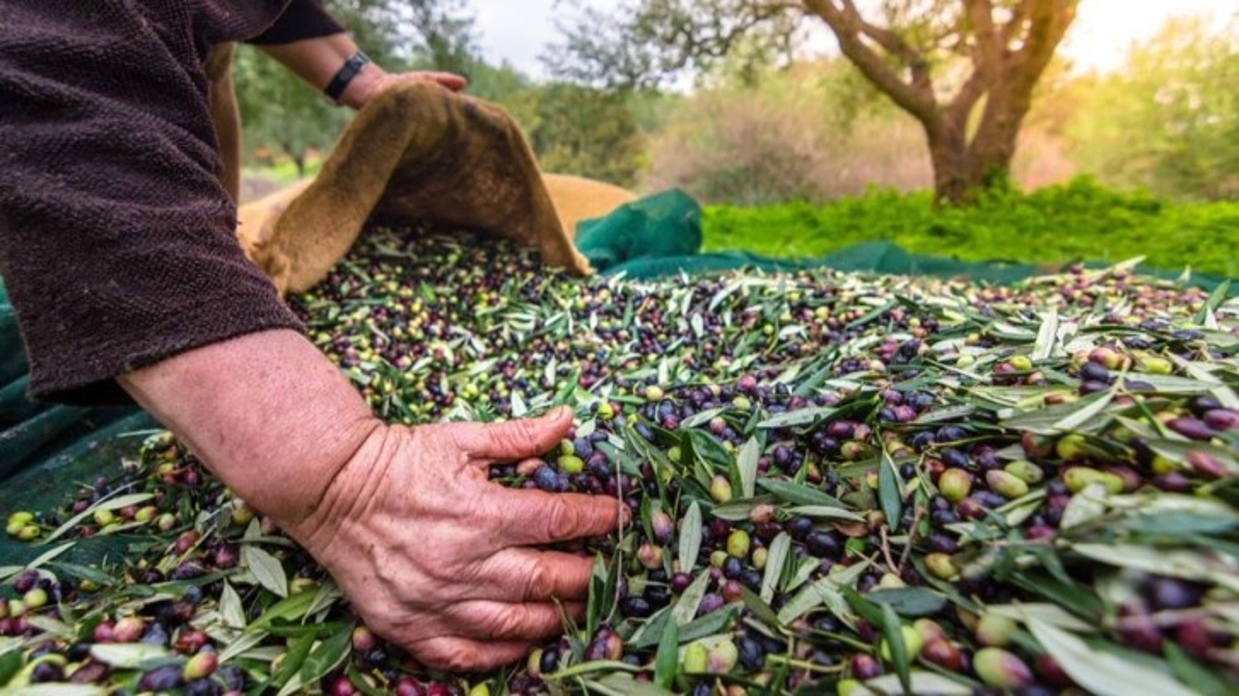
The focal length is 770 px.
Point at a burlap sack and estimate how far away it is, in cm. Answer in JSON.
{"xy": [422, 185], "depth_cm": 110.4}
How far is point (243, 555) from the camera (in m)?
0.557
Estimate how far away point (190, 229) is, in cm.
50.2
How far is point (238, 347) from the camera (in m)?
0.492
